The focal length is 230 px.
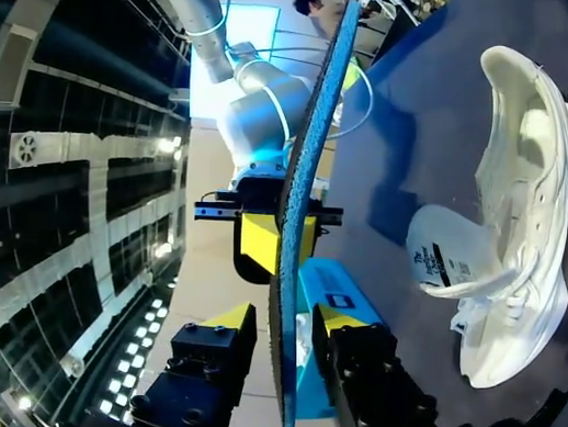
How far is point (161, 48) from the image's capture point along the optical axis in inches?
164.04

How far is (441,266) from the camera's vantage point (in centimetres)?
11.1

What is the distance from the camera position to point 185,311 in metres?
2.23

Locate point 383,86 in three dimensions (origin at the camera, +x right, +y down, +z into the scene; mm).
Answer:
(271, -349, 524)

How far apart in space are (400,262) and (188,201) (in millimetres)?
2459

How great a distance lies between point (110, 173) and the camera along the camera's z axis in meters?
3.98

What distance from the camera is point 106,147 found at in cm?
370.2

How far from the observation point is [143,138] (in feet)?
15.85

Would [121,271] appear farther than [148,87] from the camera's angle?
Yes

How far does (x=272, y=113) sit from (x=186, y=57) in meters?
7.17

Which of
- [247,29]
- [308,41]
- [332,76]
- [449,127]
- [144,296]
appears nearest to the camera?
[332,76]

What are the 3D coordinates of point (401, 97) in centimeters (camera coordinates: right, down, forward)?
(26.7, -26.4, 42.9)

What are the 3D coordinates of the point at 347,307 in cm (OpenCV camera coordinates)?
(12.5, 18.6, 42.0)

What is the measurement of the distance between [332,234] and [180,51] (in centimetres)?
694.2

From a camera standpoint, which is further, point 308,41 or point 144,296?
point 144,296

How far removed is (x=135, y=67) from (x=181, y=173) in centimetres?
346.4

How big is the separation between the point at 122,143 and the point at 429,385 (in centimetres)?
580.8

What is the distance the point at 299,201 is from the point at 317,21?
79.09 inches

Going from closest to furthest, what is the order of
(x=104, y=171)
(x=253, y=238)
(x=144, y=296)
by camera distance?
(x=253, y=238) → (x=104, y=171) → (x=144, y=296)

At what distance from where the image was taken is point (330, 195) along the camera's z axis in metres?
0.91

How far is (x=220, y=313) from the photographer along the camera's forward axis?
2309mm

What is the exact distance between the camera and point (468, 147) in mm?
236

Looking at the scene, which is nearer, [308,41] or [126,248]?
[308,41]
